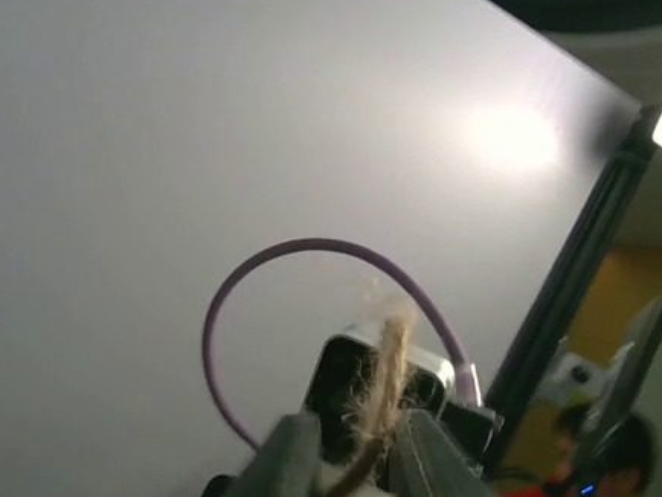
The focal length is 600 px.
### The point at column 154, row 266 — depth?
68.4 cm.

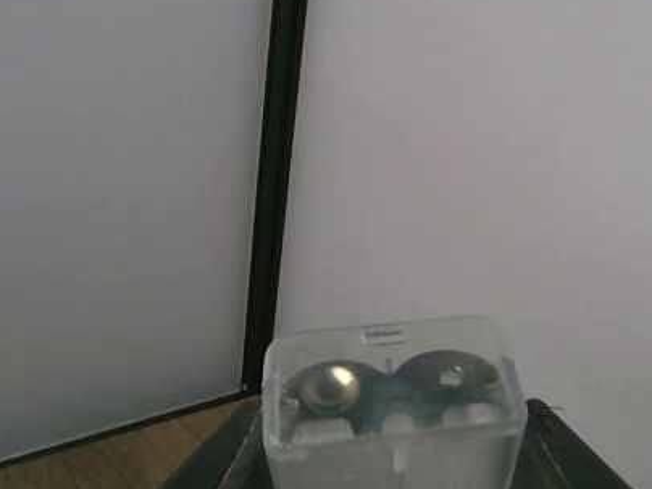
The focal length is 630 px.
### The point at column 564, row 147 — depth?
42.9 cm.

